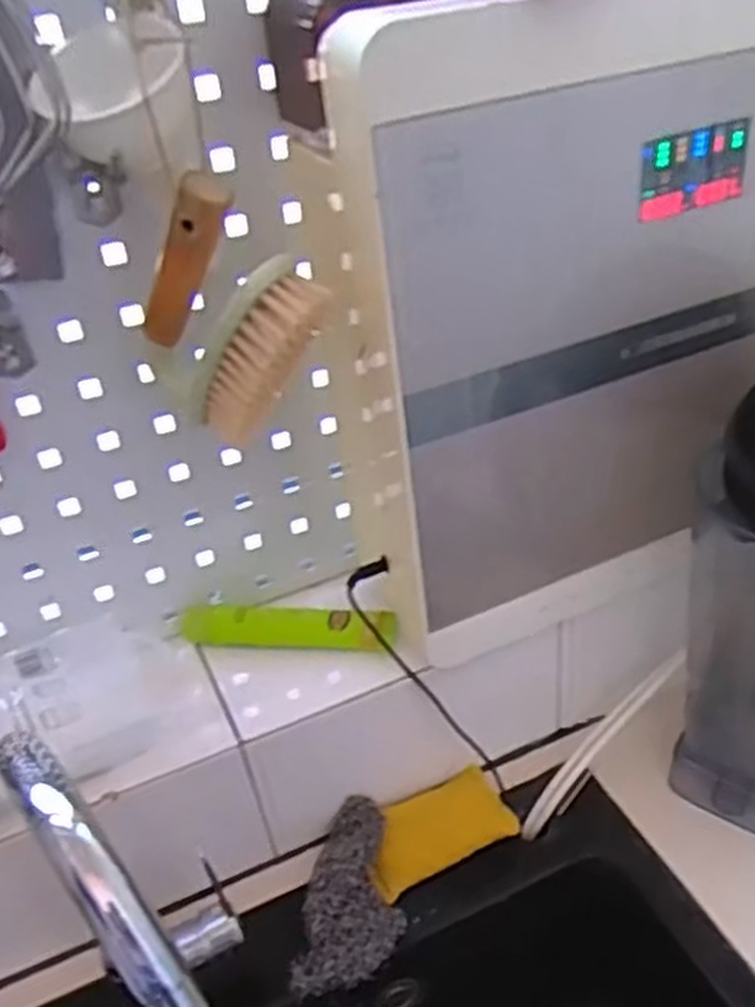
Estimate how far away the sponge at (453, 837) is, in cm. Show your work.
Opposite edges: (379, 890), (516, 815)
Physical size across the view ≈ 12.0 cm
Size in pixels = √((516 − 379)² + (890 − 815)²) = 156 px
Focal length ≈ 910 px
Distance from the camera = focal length × physical size / size in pixels = 910 × 12.0 / 156 = 70.0 cm
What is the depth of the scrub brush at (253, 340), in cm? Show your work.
Opposite edges: (301, 275), (207, 427)
Physical size across the view ≈ 10.0 cm
Size in pixels = √((301 − 207)² + (427 − 275)²) = 179 px
Distance from the camera = focal length × physical size / size in pixels = 910 × 10.0 / 179 = 50.8 cm
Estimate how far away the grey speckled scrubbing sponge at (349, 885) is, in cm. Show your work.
Opposite edges: (362, 794), (320, 996)
Physical size across the view ≈ 14.5 cm
Size in pixels = √((362 − 320)² + (996 − 794)²) = 206 px
Distance from the camera = focal length × physical size / size in pixels = 910 × 14.5 / 206 = 64.1 cm
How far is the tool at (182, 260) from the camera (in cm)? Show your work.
Opposite edges: (210, 174), (158, 346)
Physical size across the view ≈ 9.9 cm
Size in pixels = √((210 − 158)² + (346 − 174)²) = 180 px
Distance from the camera = focal length × physical size / size in pixels = 910 × 9.9 / 180 = 50.0 cm
